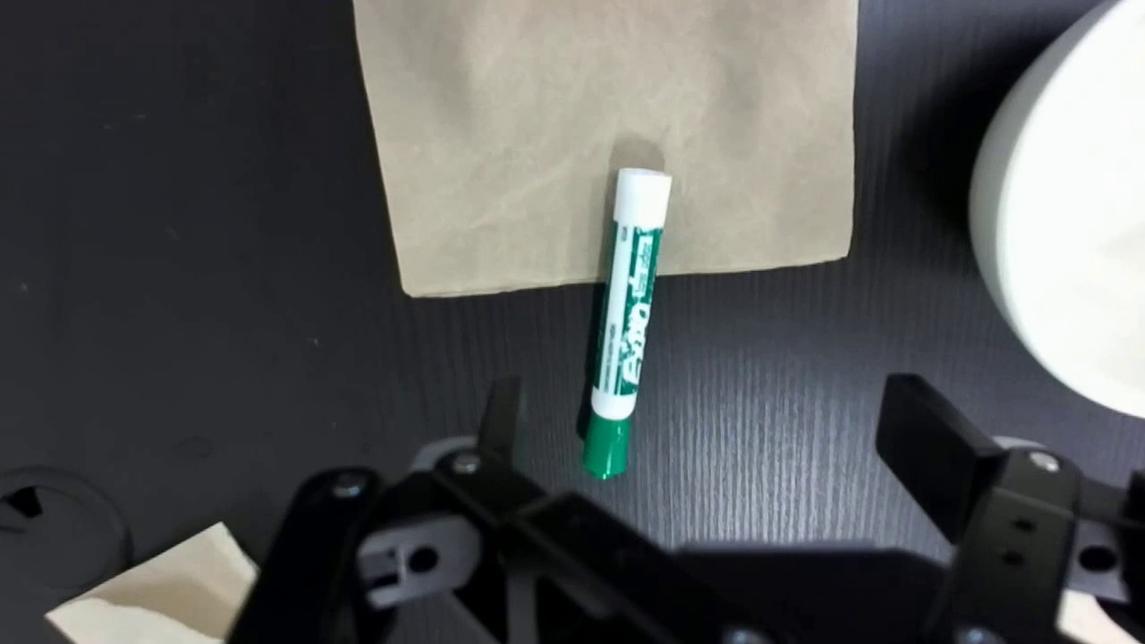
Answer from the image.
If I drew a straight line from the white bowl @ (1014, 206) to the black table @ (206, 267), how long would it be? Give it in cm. 26.8 centimetres
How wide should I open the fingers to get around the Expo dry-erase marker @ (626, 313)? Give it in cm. 1.7 centimetres
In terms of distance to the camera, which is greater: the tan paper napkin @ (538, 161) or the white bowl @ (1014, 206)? The tan paper napkin
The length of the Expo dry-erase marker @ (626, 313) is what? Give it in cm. 11.8 centimetres
